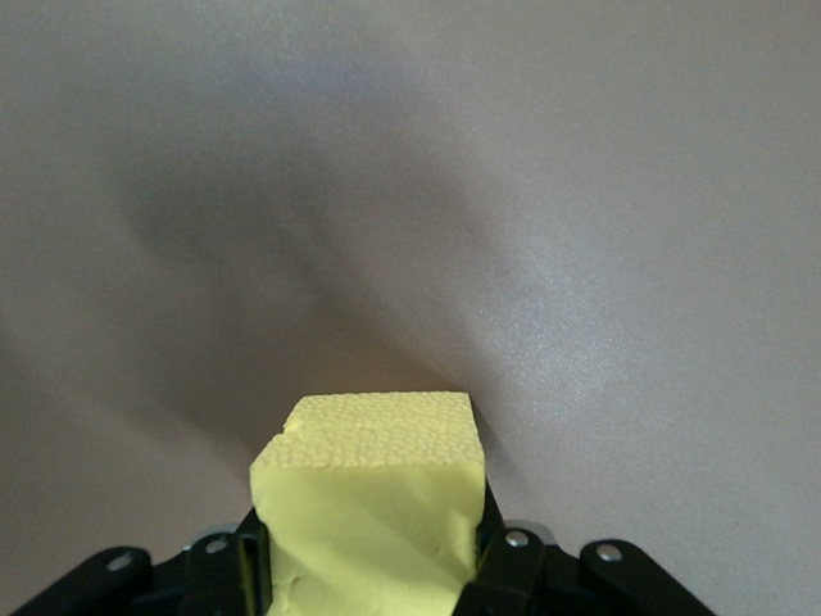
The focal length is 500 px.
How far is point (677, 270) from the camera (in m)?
0.17
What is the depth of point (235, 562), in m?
0.11
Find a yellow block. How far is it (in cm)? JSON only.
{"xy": [368, 487], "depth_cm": 11.9}
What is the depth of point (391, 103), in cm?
16.0
